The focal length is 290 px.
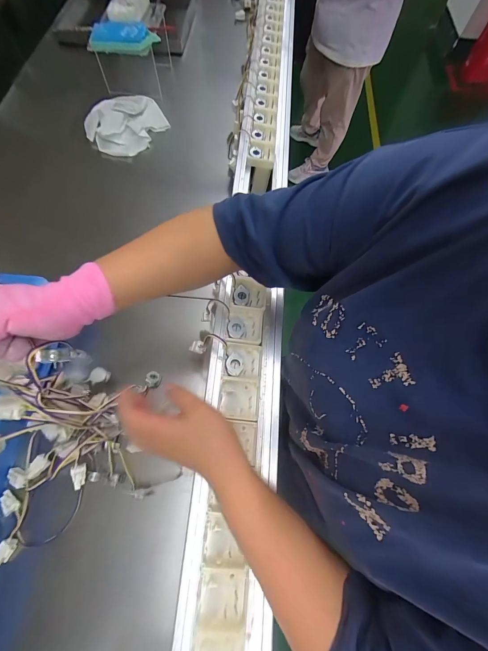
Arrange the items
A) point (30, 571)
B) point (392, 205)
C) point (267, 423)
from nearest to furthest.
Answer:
1. point (392, 205)
2. point (267, 423)
3. point (30, 571)

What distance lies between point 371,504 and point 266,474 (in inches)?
6.69

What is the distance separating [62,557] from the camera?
0.679m

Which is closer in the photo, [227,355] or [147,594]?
[227,355]

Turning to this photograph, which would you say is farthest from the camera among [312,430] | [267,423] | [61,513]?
[61,513]

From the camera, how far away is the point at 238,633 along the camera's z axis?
29.2cm

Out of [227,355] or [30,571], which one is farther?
[30,571]

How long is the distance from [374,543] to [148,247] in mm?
319

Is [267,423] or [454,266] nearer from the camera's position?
[454,266]

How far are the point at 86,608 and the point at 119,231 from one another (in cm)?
159.5

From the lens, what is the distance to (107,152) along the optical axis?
2.447 feet

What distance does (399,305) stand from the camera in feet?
0.692

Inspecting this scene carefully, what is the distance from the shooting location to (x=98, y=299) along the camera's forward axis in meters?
0.277

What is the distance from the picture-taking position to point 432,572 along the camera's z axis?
168 mm

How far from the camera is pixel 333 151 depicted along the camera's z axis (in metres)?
1.614

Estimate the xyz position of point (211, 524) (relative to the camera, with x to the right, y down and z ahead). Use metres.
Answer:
(-0.037, 0.226, 0.330)

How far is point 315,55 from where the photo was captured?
1.201 m

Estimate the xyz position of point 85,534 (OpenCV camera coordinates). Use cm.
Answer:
(-39.5, 52.0, 72.4)

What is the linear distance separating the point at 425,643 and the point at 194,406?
0.706 feet

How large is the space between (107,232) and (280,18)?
132.2 centimetres

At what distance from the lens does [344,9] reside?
1.038 meters

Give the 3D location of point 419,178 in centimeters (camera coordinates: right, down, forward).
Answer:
(11.2, -9.4, 18.6)

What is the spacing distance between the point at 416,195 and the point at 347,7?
1.366 m
